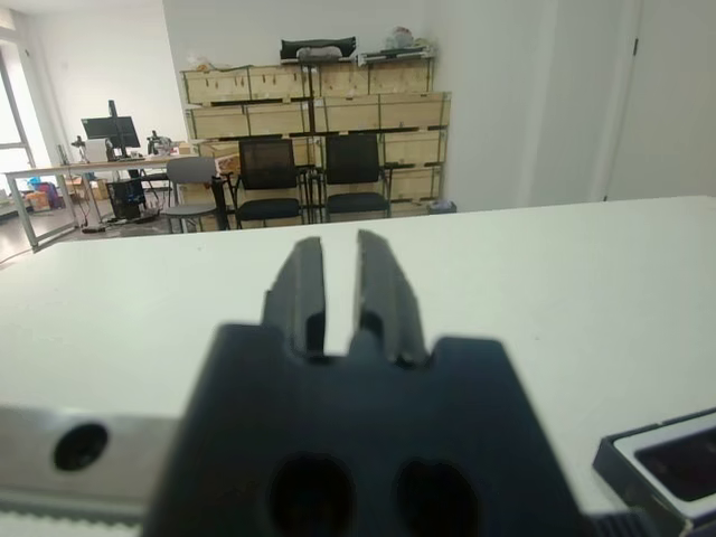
The depth of the point at column 361, row 85 is 2.8 meters.
The depth of the point at column 432, row 74 is 2.8 meters.
The depth of the point at column 427, row 62 is 2.7 meters.
The depth of the point at column 29, row 107 is 3.9 meters.
